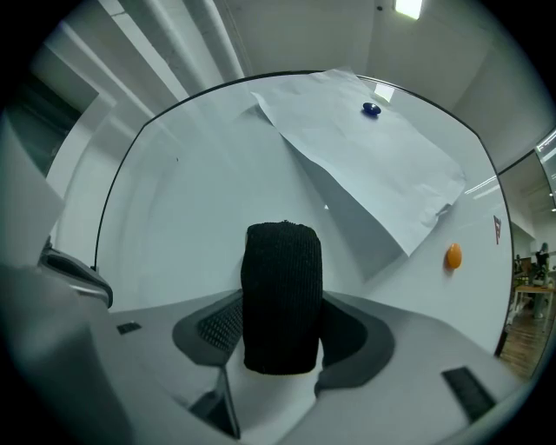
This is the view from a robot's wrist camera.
Comparing how far the surface at (x=333, y=197) and the eraser near (x=281, y=295) are from the camera, the nearer is the eraser near (x=281, y=295).
Along the camera's viewing axis, the surface at (x=330, y=215) is 11.6 centimetres out.
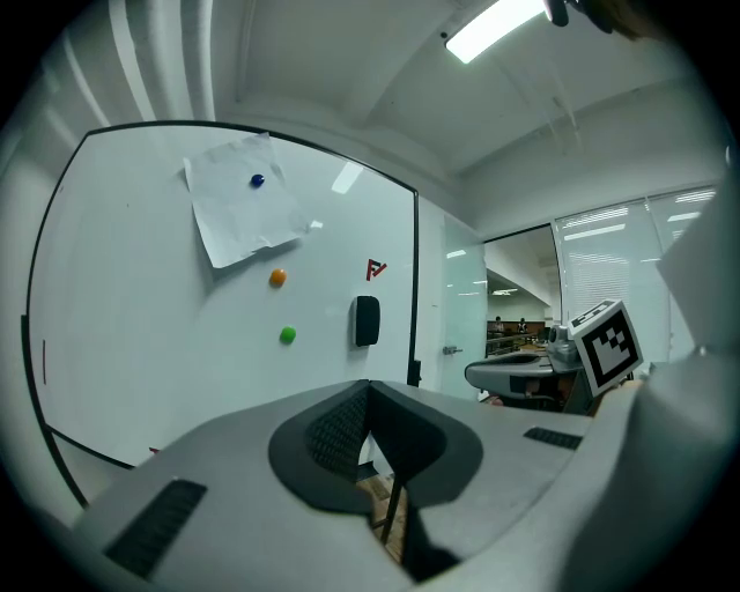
Comparing how far the surface at (x=332, y=332) and the surface at (x=404, y=354) are from the camera, the nearer is the surface at (x=332, y=332).
Along the camera's viewing axis, the surface at (x=379, y=187) is 47.8 centimetres out.
